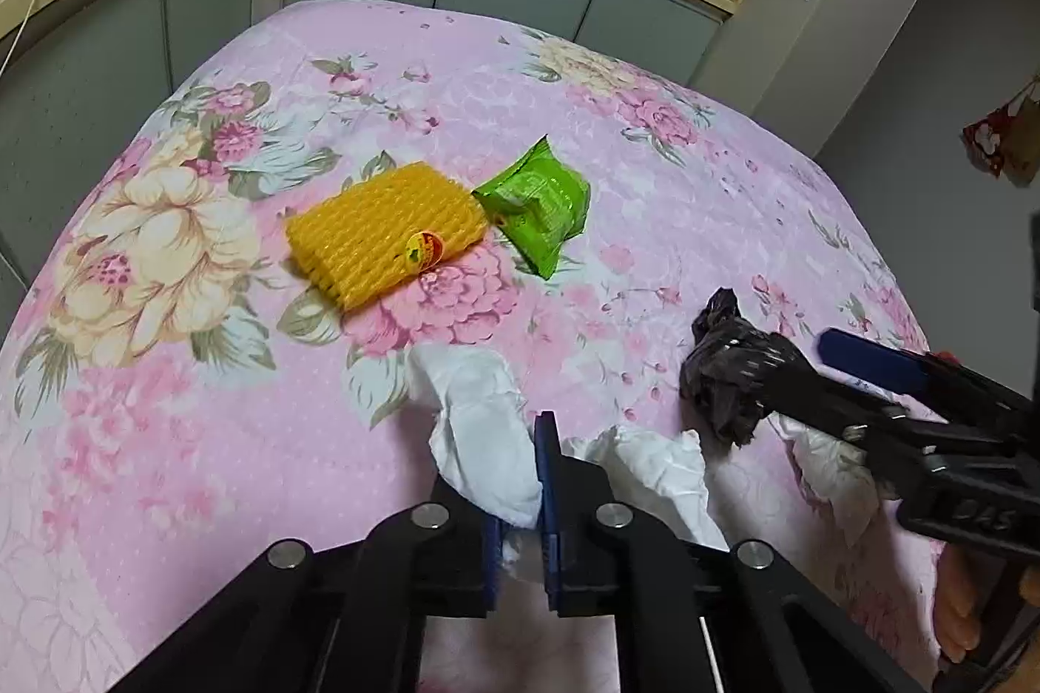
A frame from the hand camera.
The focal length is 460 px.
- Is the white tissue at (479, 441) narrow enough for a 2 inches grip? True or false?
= true
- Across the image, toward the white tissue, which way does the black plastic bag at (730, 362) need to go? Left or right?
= left
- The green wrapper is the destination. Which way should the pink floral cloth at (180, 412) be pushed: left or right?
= right
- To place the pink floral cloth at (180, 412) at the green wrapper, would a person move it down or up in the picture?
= up
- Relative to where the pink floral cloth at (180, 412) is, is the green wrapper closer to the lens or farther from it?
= farther
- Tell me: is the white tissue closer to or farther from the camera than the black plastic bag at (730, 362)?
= closer
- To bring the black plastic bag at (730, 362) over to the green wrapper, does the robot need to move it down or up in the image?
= up
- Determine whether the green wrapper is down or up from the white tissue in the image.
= up
